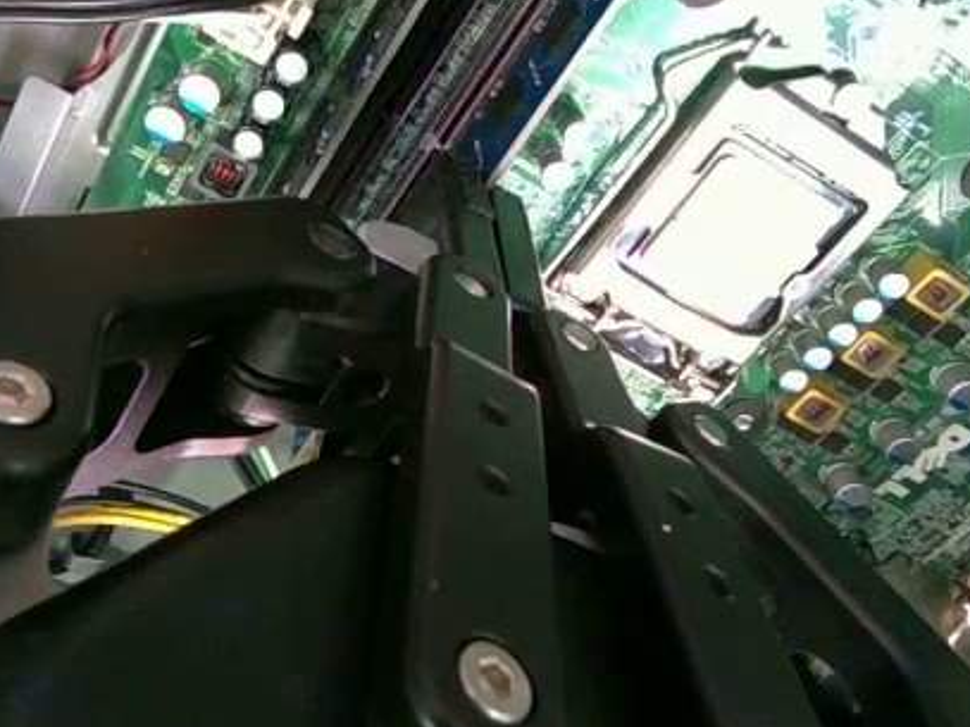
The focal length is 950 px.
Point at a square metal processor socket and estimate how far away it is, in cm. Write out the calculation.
Pixel: (742, 210)
Opposite edges: (640, 320), (825, 115)
Span in the image = sqrt((825 - 640)^2 + (320 - 115)^2) = 276 px
True span: about 5.5 cm
Distance from the camera = focal length * true span / span in the image = 950 * 5.5 / 276 = 18.9 cm
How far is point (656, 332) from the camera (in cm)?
20.9
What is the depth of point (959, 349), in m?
0.21
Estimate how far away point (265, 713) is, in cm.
6.2
